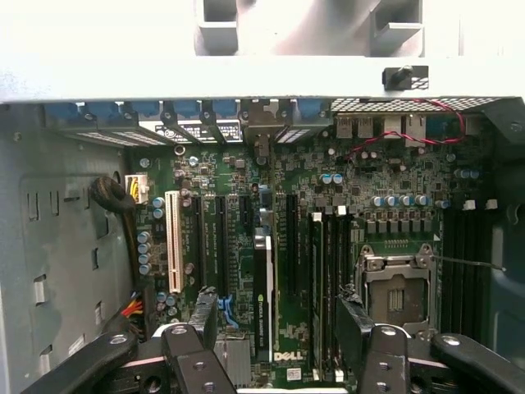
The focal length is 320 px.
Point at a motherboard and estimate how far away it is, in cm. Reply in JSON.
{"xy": [338, 213], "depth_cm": 27.0}
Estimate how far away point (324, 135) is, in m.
0.272
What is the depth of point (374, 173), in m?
0.286
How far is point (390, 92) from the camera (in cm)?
13.4
